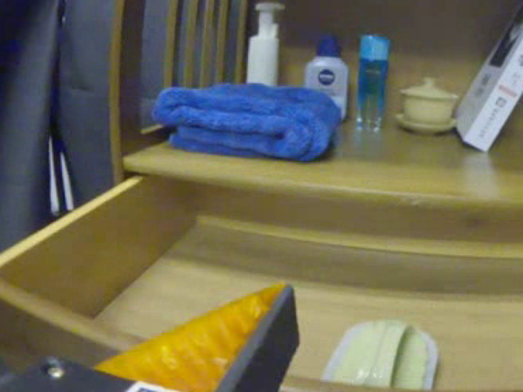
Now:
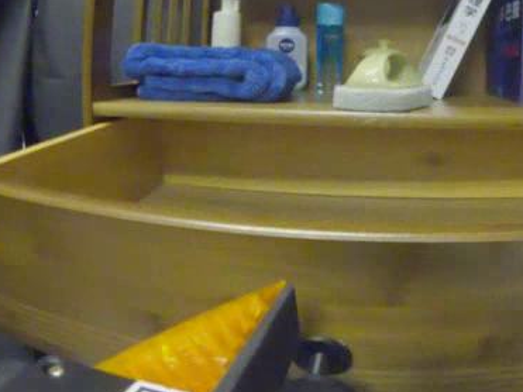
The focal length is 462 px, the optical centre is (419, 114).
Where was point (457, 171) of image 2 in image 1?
[497, 232]
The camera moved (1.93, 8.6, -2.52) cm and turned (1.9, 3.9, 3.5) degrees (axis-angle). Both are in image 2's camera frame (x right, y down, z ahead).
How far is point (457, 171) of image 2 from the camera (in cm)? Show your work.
Match in image 1: (497, 232)
Lens distortion: too large to triangulate
Depth by eye ~ 50.7 cm
